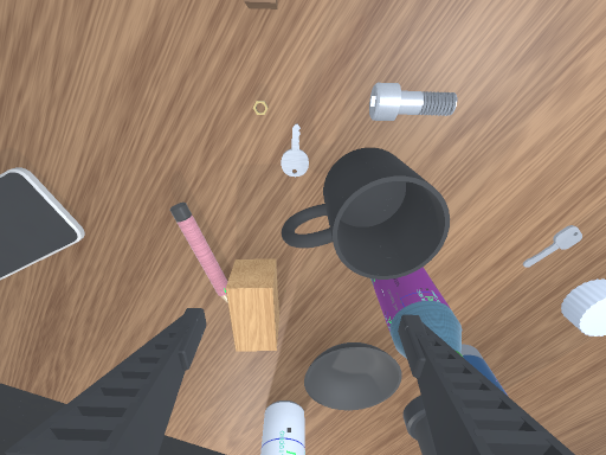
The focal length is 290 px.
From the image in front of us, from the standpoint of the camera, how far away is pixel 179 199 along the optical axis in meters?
0.252

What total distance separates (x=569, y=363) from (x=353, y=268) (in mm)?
365

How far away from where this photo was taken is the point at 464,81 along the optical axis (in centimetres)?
21.3

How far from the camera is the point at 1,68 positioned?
0.205 meters

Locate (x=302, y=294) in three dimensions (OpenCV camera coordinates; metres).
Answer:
(-0.001, 0.070, 0.302)

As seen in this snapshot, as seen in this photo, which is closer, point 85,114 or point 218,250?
point 85,114

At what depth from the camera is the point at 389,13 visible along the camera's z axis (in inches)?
7.63

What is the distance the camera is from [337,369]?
351 mm

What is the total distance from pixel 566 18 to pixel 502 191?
4.87 inches

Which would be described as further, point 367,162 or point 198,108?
point 198,108

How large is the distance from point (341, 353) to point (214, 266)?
0.182 m

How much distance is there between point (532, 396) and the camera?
0.387 m

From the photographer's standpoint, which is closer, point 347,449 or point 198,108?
point 198,108

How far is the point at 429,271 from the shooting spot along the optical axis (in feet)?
0.956

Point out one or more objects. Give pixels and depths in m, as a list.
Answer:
- bowl (352, 377): 0.358 m
- bolt (407, 102): 0.201 m
- marker (200, 248): 0.259 m
- bottle (420, 302): 0.216 m
- mug (378, 217): 0.258 m
- nut (257, 111): 0.216 m

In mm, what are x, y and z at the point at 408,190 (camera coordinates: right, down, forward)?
(87, -31, 240)

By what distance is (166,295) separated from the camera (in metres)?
0.300

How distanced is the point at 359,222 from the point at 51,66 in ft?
0.848
